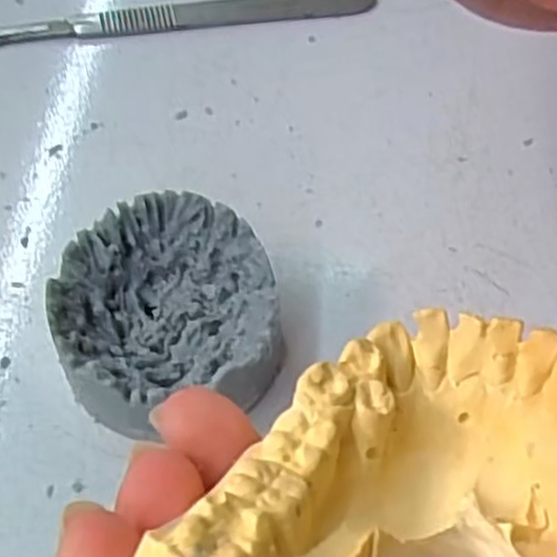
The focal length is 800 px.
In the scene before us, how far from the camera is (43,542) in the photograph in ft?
0.57

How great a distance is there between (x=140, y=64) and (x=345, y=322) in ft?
0.35

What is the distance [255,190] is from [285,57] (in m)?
0.06

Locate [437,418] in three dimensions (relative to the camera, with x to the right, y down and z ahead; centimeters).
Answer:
(2.2, 1.9, 11.2)

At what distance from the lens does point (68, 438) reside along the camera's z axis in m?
0.19

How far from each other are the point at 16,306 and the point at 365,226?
0.312 ft

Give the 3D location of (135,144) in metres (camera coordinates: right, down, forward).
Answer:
(-0.042, -0.040, 0.234)

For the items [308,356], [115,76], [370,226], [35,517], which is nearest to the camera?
[35,517]

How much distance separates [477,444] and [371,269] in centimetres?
10.6

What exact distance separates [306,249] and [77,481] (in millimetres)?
83

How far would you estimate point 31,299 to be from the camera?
205mm

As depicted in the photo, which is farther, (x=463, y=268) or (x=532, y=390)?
(x=463, y=268)

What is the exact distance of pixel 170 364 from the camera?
0.19 meters

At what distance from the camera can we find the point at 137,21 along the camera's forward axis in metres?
0.26

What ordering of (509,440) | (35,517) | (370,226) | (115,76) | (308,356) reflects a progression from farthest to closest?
(115,76) > (370,226) > (308,356) > (35,517) > (509,440)

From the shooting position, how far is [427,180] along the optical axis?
23.2 cm

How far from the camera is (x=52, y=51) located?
0.818 ft

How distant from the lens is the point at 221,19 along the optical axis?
0.852 feet

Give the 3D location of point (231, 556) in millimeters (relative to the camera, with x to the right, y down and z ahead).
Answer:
(-5, 27, 79)

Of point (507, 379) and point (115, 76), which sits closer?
point (507, 379)

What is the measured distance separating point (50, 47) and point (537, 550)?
0.21 metres

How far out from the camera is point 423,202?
22.8 centimetres

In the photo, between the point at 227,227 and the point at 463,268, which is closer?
the point at 227,227
